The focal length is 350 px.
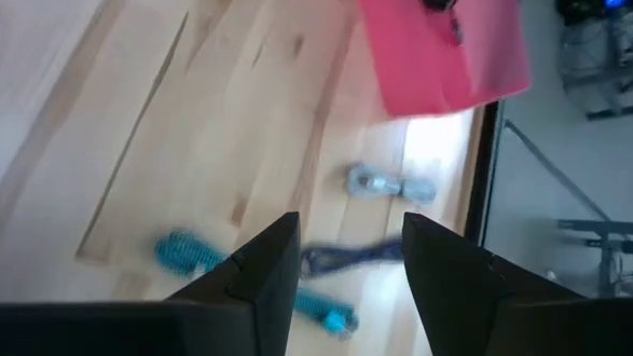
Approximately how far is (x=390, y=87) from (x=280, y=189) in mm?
148

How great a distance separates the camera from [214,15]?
0.247m

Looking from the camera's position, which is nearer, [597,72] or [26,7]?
[26,7]

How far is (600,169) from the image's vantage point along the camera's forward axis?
10.192 ft

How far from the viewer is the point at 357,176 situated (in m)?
0.306

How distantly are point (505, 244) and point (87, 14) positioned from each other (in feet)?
7.751

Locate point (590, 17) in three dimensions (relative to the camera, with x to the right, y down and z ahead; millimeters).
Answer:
(2192, -1279, 2678)

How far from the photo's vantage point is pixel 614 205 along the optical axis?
10.712 feet

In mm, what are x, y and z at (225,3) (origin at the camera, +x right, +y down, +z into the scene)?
(-66, -127, 252)

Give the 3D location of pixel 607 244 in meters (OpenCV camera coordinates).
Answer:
(2.274, 0.519, 2.658)

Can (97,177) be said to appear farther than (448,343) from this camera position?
Yes

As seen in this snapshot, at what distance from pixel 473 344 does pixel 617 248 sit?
3.461 metres

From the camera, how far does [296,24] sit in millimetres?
287

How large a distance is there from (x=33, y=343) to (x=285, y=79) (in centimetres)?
26.2

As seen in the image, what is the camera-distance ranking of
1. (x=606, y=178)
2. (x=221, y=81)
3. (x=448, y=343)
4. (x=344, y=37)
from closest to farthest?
(x=448, y=343), (x=221, y=81), (x=344, y=37), (x=606, y=178)

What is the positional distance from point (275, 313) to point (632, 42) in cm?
368.0

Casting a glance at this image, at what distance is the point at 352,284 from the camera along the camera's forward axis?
12.20 inches

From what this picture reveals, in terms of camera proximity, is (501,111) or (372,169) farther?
(501,111)

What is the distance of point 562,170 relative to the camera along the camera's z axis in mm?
2634

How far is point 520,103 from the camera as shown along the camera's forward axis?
7.571ft

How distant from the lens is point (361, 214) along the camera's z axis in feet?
1.052

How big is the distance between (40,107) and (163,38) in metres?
0.081

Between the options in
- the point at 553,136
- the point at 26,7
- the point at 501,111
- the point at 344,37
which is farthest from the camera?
the point at 553,136
